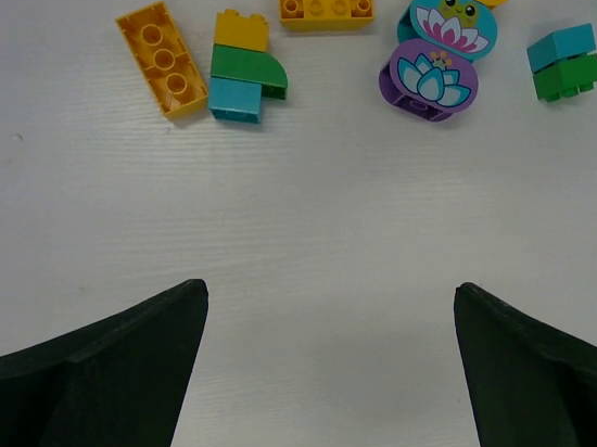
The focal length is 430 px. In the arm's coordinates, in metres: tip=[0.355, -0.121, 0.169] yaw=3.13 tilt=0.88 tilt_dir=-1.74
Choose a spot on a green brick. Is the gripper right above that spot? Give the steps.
Green brick: pixel (572, 77)
Spot straight below the gripper: (293, 262)
Gap right in the image ~ 0.189 m
Gap up in the image ~ 0.131 m
Image right, in the arm's axes = (cos(yaw), sin(yaw)) = (cos(3.13), sin(3.13)) = (-1.000, 0.012)
Image up, in the arm's axes = (-sin(yaw), cos(yaw)) = (-0.012, -1.000)
Move = gap right * image right + gap up * image up = 0.189 * (-1.000, 0.012) + 0.131 * (-0.012, -1.000) = (-0.191, -0.129) m
Target = tip + move = (0.355, -0.121) + (-0.191, -0.129) = (0.164, -0.250) m
Distance to move = sqrt((-0.191)**2 + (-0.129)**2) = 0.230 m
Lined up (within 0.02 m)? 0.230 >= 0.02, so no
